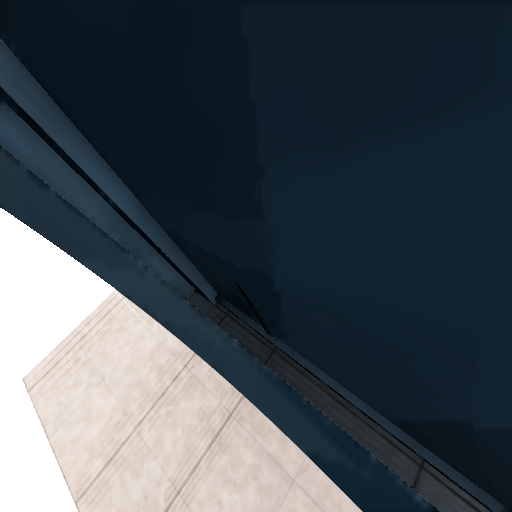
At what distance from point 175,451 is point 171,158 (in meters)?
1.105

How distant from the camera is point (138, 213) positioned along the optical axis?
63.9cm

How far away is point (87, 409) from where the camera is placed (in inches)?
41.17

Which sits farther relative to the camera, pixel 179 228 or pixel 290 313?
pixel 179 228

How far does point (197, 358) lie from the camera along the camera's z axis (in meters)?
1.071

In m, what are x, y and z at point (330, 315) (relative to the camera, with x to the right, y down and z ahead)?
(0.116, 0.093, 0.353)

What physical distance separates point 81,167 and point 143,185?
0.507 feet

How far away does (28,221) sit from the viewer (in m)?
0.015

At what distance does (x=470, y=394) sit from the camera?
259 mm

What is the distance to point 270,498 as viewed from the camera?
30.40 inches

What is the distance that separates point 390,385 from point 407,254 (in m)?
0.405

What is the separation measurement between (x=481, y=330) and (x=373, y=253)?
9.6 centimetres

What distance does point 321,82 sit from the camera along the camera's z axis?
111 millimetres

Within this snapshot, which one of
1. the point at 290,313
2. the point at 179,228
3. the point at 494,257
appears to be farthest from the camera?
the point at 179,228

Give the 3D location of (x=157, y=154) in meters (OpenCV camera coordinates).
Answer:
(-0.132, -0.136, 0.303)

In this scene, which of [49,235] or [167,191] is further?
[167,191]

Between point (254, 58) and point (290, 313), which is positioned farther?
point (290, 313)

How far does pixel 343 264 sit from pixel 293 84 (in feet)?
0.511

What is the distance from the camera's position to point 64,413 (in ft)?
3.466

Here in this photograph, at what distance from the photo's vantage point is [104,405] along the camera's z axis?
1.040m

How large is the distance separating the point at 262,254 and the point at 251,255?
0.129 feet

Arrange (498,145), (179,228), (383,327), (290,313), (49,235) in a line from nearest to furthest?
1. (49,235)
2. (498,145)
3. (383,327)
4. (290,313)
5. (179,228)

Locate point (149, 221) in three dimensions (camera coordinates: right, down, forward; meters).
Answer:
(-0.319, -0.103, 0.677)
